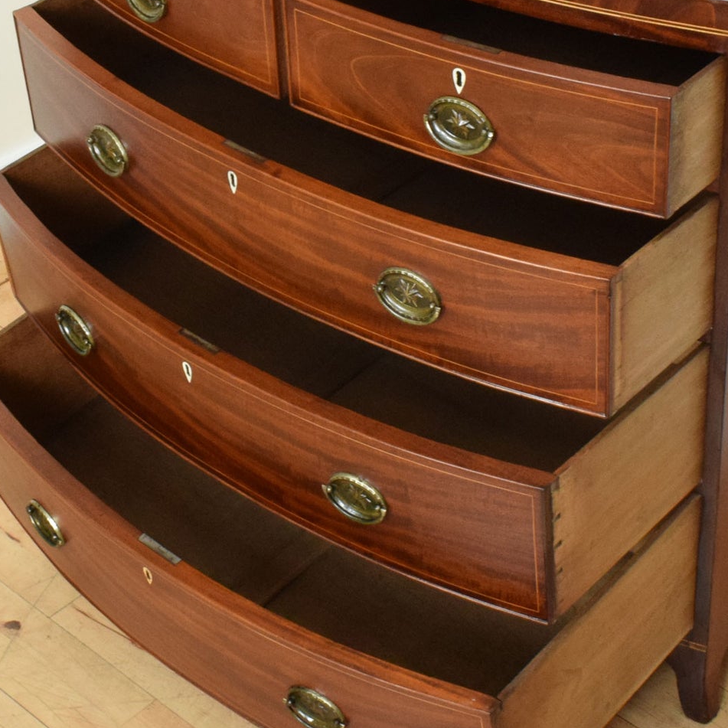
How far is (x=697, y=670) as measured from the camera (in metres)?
1.40

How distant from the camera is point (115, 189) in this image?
1.34 m

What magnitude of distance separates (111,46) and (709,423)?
664 millimetres

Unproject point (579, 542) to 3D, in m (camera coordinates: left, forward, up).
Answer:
(-0.16, 1.11, -0.13)

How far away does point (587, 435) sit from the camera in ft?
4.15

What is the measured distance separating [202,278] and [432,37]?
513mm

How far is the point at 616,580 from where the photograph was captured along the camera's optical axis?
1.20 metres

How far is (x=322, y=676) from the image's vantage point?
1.19 metres

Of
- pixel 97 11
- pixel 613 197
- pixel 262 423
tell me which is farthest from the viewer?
pixel 97 11

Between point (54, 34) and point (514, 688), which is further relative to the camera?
point (54, 34)

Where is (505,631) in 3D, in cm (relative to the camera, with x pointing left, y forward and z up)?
(-12, 131, -23)

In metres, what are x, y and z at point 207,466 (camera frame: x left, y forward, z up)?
(0.13, 1.30, -0.09)

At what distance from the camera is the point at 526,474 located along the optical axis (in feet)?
3.47

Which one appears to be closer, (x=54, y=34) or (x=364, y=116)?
(x=364, y=116)

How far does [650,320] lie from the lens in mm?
1044

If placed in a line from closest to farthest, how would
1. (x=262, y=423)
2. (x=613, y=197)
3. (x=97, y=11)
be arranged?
(x=613, y=197) < (x=262, y=423) < (x=97, y=11)

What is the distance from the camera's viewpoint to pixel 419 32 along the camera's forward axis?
1.02m

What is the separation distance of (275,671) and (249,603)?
2.3 inches

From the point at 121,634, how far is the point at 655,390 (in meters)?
0.69

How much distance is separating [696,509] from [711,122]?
382mm

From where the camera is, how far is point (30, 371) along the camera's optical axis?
1532mm

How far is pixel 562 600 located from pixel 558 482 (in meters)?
0.12
